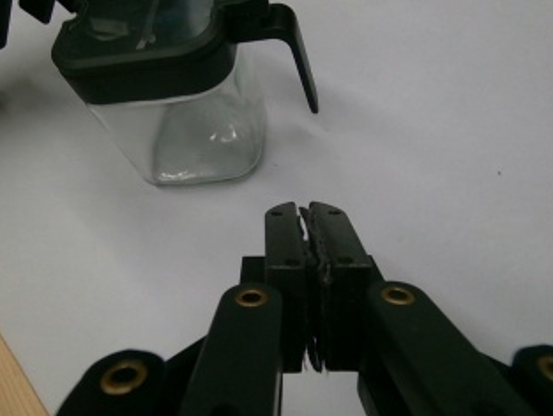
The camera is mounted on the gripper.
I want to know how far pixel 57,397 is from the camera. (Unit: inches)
6.6 inches

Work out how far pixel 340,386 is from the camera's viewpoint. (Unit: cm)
15.5 centimeters

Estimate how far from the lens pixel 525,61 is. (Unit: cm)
23.1 centimeters

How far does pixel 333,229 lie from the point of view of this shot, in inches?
3.6 inches

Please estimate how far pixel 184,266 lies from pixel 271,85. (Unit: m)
0.130 meters

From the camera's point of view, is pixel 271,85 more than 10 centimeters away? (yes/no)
yes

